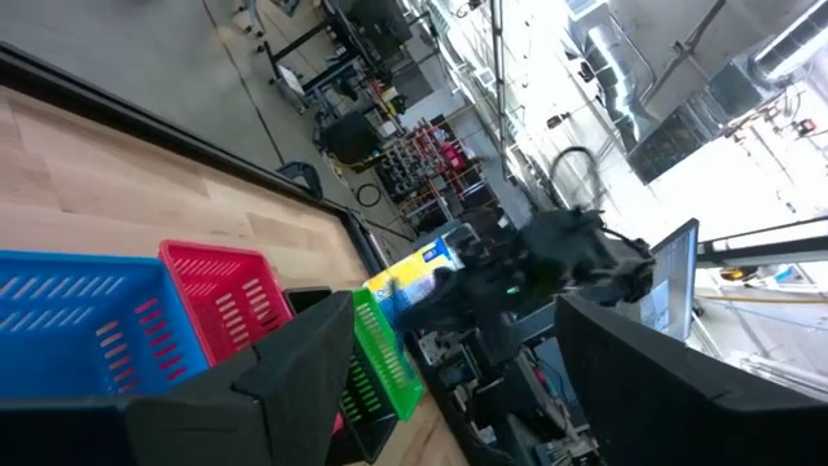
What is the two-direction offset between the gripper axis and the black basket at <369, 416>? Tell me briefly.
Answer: You'd move 2 inches left and 11 inches down.
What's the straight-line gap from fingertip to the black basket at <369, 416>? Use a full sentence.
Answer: The separation between the fingertips and the black basket at <369, 416> measures 15 inches.
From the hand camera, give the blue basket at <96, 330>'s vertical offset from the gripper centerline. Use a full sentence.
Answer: Viewed through the wrist-mounted camera, the blue basket at <96, 330> is displaced vertically from the gripper's boresight by 3 inches down.
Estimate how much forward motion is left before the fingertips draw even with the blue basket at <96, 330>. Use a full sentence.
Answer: The remaining forward travel before the fingers are even with the blue basket at <96, 330> is 4 inches.
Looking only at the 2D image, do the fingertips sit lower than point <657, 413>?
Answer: No.
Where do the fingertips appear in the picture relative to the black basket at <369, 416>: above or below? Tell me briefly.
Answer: In the picture, the fingertips are above the black basket at <369, 416>.
